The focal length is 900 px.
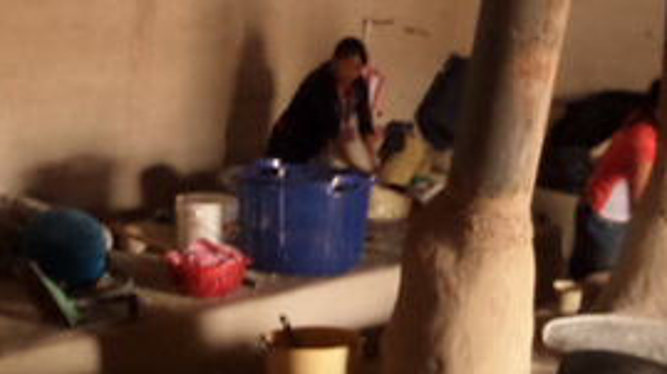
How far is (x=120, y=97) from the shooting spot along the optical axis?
473cm

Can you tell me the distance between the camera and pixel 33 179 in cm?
433

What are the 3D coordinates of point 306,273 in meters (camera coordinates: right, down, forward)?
(-0.11, 0.32, 3.40)

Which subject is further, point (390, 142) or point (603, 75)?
point (603, 75)

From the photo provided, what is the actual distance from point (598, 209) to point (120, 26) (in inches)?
101

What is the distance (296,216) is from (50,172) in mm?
1690

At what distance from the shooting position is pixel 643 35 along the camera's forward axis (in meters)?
6.71

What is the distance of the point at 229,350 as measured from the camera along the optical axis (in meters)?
3.09

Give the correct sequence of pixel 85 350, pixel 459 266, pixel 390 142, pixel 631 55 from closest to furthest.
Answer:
pixel 459 266 < pixel 85 350 < pixel 390 142 < pixel 631 55

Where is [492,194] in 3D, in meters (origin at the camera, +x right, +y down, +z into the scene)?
(0.39, 0.02, 2.26)

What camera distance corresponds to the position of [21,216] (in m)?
3.34

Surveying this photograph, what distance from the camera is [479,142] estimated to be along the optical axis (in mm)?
2269

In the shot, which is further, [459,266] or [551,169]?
[551,169]

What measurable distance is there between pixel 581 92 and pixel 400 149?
2.30 meters

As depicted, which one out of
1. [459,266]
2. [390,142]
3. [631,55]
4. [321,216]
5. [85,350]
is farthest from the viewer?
[631,55]

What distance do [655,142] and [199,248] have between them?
184 cm

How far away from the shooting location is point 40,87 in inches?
170

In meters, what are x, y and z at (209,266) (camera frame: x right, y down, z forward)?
(-0.42, 0.27, 3.04)

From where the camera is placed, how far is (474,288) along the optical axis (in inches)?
88.5

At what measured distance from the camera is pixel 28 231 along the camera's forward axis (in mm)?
2999

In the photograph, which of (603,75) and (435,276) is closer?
(435,276)

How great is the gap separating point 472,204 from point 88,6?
114 inches

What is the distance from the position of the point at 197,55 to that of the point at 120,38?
0.58m
